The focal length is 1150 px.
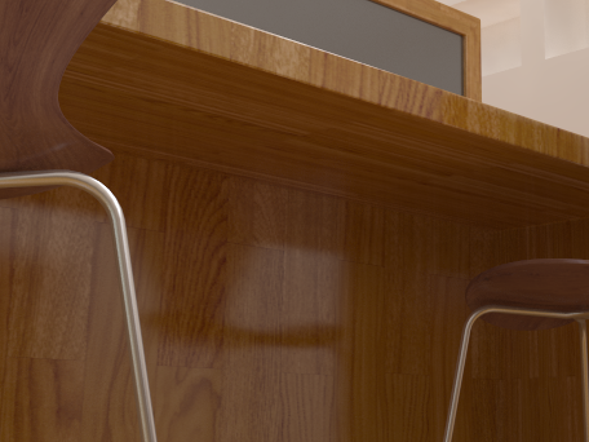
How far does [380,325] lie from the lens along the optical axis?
201 centimetres

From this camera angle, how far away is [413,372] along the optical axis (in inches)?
80.9

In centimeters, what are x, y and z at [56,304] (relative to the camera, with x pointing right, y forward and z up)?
(-32, 161, -11)

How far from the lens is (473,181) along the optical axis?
5.99ft

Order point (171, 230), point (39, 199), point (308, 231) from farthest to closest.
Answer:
point (308, 231)
point (171, 230)
point (39, 199)

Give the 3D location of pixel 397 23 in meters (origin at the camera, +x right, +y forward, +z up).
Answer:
(0.20, 2.22, 0.39)

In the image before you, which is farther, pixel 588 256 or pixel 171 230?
pixel 588 256

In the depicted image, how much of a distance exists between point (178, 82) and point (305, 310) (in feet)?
2.13

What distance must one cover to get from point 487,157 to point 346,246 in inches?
15.6

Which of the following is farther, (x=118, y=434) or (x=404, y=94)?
(x=118, y=434)

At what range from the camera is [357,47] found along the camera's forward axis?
2.13m

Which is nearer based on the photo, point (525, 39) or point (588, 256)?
point (588, 256)

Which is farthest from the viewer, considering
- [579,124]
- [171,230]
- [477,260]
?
[579,124]

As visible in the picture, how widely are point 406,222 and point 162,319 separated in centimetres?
56

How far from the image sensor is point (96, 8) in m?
0.94

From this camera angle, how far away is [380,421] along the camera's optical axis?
198 centimetres

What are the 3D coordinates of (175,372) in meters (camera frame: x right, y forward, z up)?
(-0.17, 1.72, -0.22)

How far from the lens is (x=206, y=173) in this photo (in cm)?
180

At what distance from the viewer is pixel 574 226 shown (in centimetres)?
211

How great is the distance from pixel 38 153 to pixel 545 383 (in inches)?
55.4

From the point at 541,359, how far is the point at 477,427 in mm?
175

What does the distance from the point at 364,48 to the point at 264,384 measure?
2.25 feet

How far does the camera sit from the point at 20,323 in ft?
5.15
